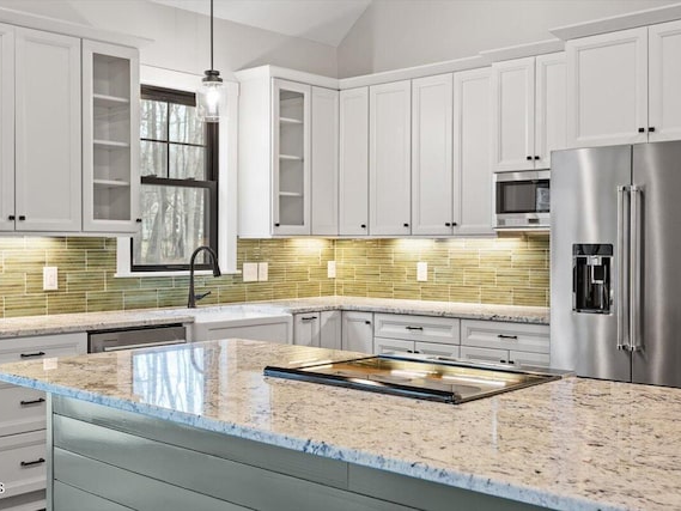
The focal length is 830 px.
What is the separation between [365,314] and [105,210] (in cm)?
175

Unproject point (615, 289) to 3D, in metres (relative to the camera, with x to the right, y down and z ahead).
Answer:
(1.32, 0.16, 4.00)

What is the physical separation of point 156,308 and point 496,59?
2.53 metres

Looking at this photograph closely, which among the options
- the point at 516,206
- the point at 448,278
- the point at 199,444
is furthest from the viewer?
the point at 448,278

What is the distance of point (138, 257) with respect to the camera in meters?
5.11

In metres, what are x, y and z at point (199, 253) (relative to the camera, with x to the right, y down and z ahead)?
(-0.92, -0.02, 5.46)

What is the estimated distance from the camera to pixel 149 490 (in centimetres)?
222

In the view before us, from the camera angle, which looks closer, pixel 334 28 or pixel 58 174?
pixel 58 174

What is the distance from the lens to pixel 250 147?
5.52 meters

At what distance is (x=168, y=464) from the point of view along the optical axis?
2.15 metres

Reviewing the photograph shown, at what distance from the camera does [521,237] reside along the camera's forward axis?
17.4 feet

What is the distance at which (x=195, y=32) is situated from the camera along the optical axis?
5.34 meters

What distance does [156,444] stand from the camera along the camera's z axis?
2.19 metres

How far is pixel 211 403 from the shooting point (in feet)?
6.41

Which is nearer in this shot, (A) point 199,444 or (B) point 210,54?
(A) point 199,444

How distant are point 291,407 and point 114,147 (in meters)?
3.05

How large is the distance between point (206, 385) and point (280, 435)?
590mm

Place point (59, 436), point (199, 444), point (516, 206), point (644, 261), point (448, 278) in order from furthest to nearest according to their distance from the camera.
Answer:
1. point (448, 278)
2. point (516, 206)
3. point (644, 261)
4. point (59, 436)
5. point (199, 444)

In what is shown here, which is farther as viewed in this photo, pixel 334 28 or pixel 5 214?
pixel 334 28

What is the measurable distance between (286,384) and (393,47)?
4.21 meters

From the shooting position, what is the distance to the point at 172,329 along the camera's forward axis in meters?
4.43

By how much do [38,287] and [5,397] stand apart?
2.96 ft

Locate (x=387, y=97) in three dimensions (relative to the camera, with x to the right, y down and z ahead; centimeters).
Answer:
(31, -106, 557)
